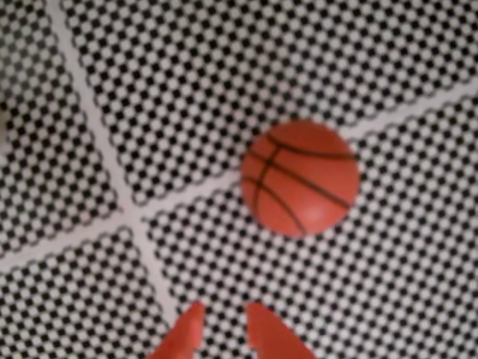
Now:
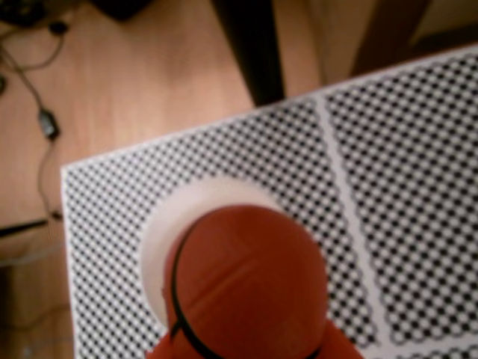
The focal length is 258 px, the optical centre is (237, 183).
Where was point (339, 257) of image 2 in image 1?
[74, 107]
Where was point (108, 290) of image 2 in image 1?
out of view
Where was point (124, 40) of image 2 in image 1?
out of view
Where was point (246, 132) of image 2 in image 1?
out of view
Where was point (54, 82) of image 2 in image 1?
out of view
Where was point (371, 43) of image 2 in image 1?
out of view
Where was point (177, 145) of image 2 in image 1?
out of view
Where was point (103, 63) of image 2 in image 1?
out of view
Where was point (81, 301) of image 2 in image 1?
out of view
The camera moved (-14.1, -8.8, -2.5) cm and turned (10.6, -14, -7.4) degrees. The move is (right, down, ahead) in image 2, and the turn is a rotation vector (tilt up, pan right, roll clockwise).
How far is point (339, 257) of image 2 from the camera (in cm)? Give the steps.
Match in image 1: (74, 107)
Lens distortion: small
With the camera's turn undone = (74, 107) rotated by (-10.6, 14, 7.4) degrees = (162, 148)
Shift in x = 162 - 339 = -177 px
Pixels from centre = 162 - 237 = -75 px
Depth = (focal length * move right - pixels from centre * move ahead) / shift = (258 * (-14.1) - (-75) * (-2.5)) / (-177) = (-3637.8 - 187.5) / (-177) = -3825.3 / (-177) = 21.6 cm
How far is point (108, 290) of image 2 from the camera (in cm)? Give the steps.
Match in image 1: out of view, so can't triangulate
Estimated depth: about 26.3 cm
